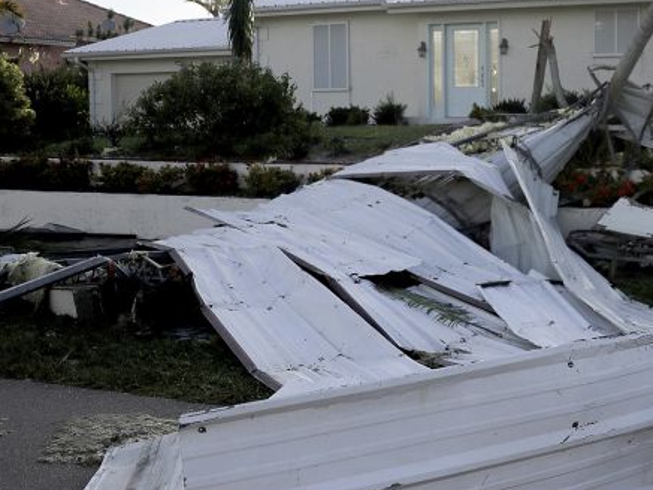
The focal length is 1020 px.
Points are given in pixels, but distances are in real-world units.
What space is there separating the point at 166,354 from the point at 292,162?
657 centimetres

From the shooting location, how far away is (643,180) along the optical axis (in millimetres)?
10895

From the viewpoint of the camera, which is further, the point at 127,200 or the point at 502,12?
the point at 502,12

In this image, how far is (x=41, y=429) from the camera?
5.78 metres

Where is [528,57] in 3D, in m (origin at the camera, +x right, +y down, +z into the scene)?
(4.16, -3.87, 20.58)

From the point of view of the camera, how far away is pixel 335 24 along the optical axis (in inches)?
887

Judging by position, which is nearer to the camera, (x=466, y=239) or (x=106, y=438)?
(x=106, y=438)

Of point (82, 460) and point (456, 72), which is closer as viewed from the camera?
point (82, 460)

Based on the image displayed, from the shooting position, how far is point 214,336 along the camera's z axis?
25.0ft

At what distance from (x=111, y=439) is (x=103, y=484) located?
76cm

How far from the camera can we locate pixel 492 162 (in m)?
10.6

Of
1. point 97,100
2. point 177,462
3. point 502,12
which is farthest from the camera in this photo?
point 97,100

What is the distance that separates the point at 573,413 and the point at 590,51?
17.7 metres

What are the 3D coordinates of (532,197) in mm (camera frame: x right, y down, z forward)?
(2034, -461, 9901)

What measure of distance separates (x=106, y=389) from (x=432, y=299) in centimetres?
239

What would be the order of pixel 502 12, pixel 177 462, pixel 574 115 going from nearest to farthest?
pixel 177 462
pixel 574 115
pixel 502 12

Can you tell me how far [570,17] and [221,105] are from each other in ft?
28.6

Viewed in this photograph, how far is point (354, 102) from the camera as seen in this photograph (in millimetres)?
22332

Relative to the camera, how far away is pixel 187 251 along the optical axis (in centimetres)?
791

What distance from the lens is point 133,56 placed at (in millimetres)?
26659

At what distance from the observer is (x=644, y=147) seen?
12.4m

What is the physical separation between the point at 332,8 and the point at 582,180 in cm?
1217

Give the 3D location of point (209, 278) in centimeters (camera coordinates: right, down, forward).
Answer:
(-83, 24, 756)
